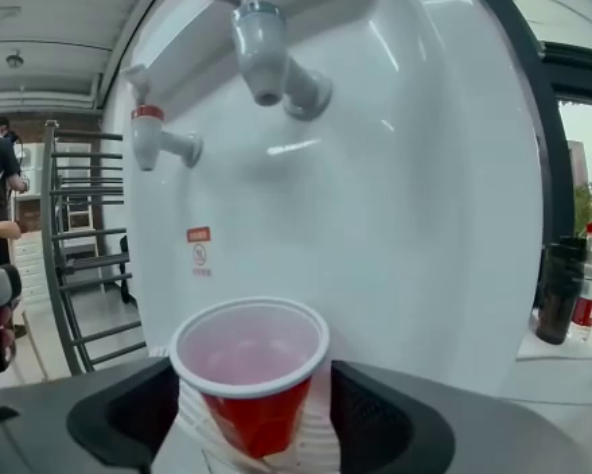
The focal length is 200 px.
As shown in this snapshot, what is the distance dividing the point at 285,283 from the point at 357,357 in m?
0.064

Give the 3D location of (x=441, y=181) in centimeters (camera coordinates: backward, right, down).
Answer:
(-7.7, 6.0, -2.4)

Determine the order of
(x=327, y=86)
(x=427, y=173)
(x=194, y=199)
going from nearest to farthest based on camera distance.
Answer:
(x=427, y=173), (x=327, y=86), (x=194, y=199)

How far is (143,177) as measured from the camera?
0.180 metres

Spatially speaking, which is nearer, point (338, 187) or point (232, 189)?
point (338, 187)

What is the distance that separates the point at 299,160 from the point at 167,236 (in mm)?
153

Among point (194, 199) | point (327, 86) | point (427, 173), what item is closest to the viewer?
point (427, 173)

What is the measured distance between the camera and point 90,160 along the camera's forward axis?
178.6 cm

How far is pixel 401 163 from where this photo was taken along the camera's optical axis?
0.295 ft

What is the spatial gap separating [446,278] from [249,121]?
0.147 meters

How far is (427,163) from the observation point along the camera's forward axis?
81mm

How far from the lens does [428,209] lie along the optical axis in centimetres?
8.3

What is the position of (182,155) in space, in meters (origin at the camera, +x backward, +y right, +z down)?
(-0.156, -0.095, -0.074)

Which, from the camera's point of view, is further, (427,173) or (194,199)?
(194,199)

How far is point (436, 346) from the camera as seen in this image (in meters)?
0.082

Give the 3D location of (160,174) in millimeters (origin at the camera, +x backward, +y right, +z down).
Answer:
(-185, -139, -71)

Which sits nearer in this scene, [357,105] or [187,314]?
[357,105]

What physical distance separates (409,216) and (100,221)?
10.541 ft

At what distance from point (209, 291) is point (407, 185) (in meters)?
0.160

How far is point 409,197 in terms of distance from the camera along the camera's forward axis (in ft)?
0.292

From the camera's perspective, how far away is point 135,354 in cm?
62.3

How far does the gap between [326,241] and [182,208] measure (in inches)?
5.59

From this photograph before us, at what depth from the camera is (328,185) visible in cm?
11.2
